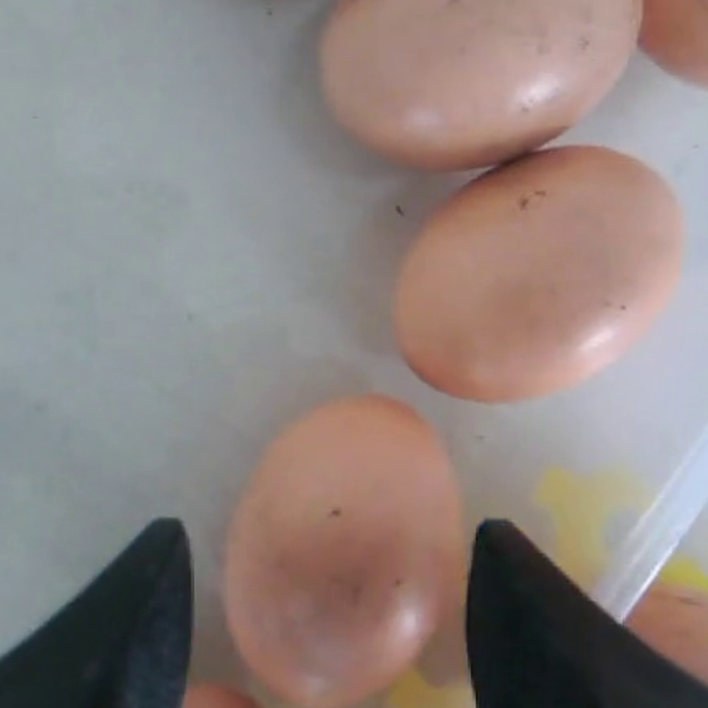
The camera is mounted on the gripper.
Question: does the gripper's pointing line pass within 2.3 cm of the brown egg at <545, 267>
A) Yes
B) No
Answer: B

